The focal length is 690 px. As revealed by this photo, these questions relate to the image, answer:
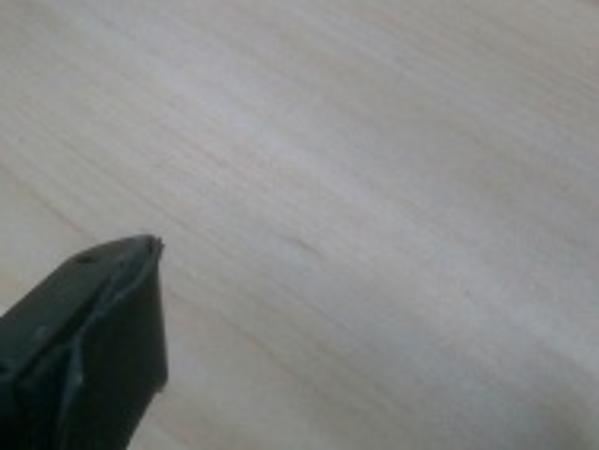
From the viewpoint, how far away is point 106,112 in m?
0.156

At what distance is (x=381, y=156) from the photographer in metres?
0.146

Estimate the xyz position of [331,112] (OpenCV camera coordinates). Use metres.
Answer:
(0.007, -0.025, 0.151)

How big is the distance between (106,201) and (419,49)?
7.6 cm

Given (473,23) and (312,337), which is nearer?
(312,337)

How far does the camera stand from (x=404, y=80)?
0.153 meters

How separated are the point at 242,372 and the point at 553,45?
0.326ft

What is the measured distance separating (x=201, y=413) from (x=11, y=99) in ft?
0.271

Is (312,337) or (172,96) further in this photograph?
(172,96)

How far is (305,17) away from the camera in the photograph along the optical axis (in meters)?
0.160

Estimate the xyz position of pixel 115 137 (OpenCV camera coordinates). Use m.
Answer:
(-0.039, -0.019, 0.153)

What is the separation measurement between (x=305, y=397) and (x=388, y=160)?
0.052m

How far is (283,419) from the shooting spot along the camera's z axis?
130 millimetres

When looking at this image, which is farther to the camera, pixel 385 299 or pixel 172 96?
pixel 172 96

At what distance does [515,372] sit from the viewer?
129mm

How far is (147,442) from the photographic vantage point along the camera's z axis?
13.1cm

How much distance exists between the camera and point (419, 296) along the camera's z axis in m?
0.135

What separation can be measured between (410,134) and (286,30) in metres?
0.039

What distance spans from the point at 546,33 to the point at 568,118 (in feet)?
0.074

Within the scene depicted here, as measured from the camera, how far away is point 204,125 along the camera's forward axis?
0.501ft

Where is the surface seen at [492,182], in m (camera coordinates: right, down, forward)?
(0.041, -0.009, 0.142)
